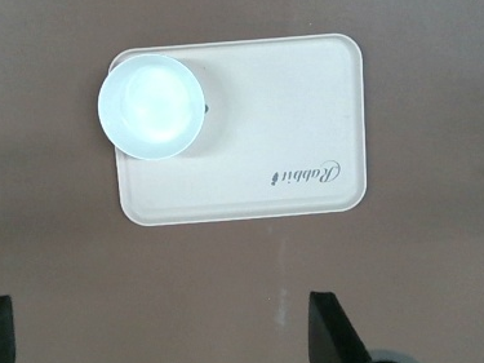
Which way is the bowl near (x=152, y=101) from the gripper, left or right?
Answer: Left.
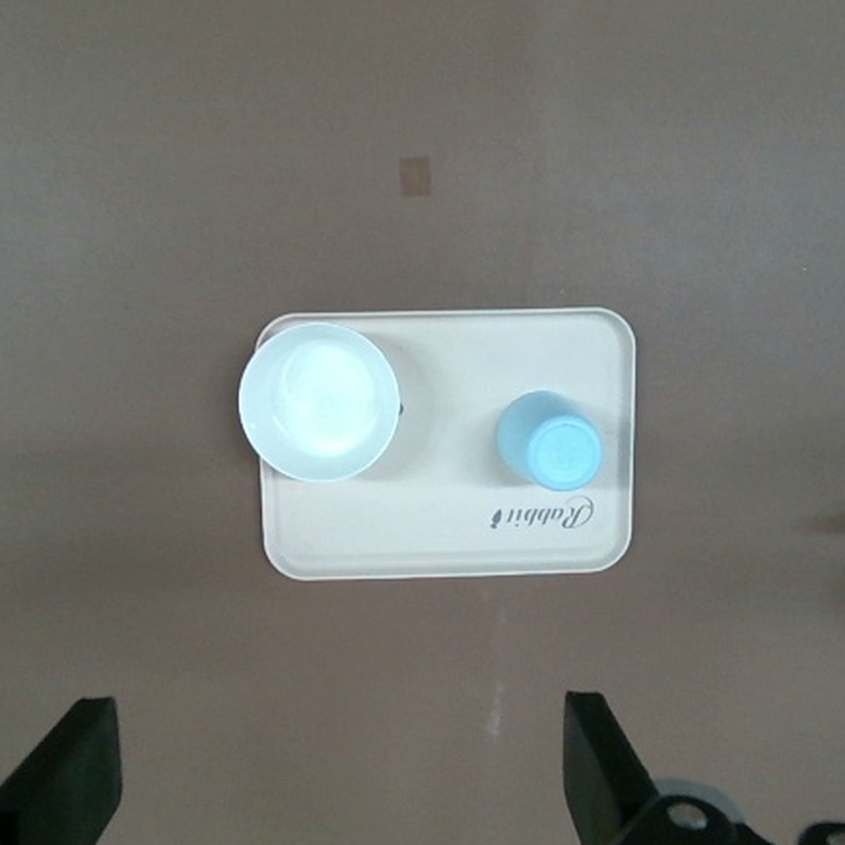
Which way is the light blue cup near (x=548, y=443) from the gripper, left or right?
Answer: Right.
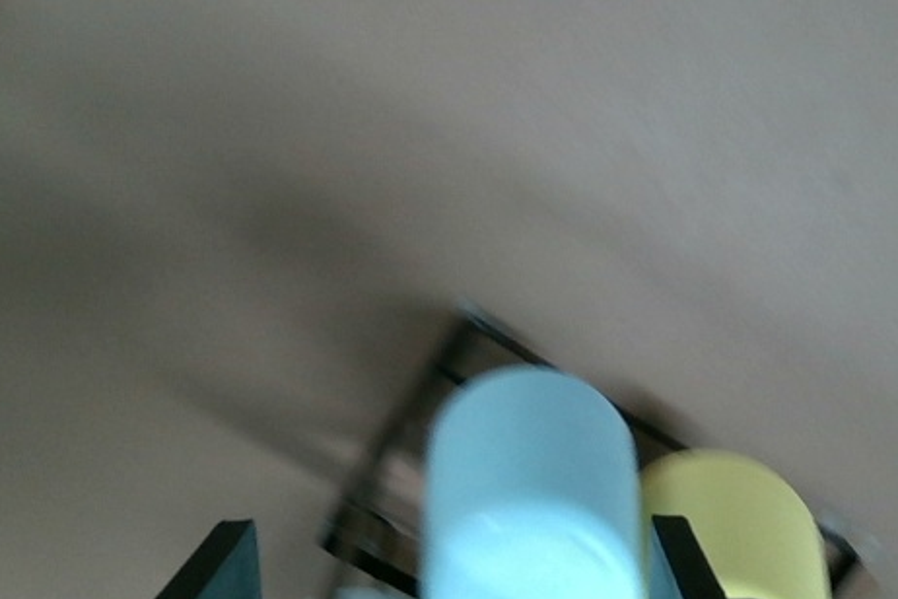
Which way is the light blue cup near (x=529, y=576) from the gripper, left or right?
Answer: Right.
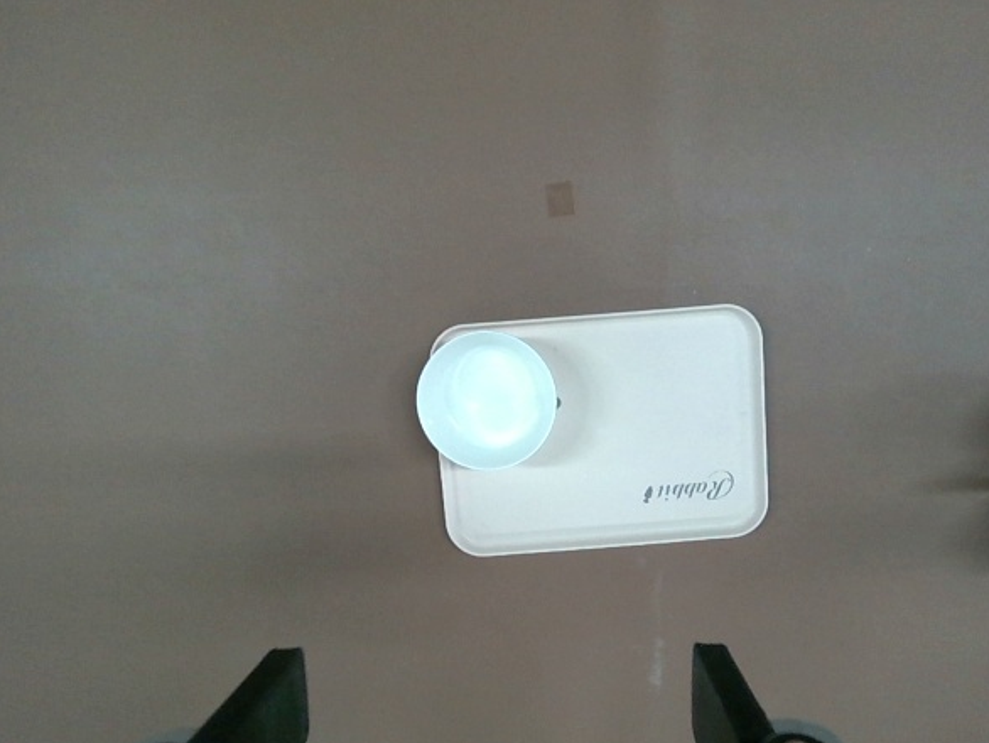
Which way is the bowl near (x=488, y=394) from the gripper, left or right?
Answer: Left.
